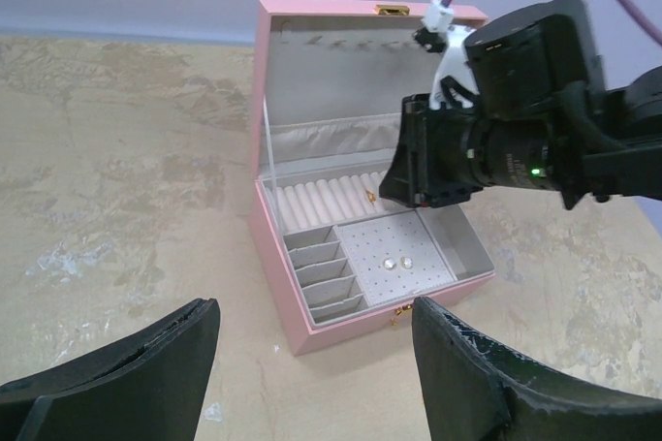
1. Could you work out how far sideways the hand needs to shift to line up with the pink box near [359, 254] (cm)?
right: 3.2
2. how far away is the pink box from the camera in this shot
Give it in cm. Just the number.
43.0
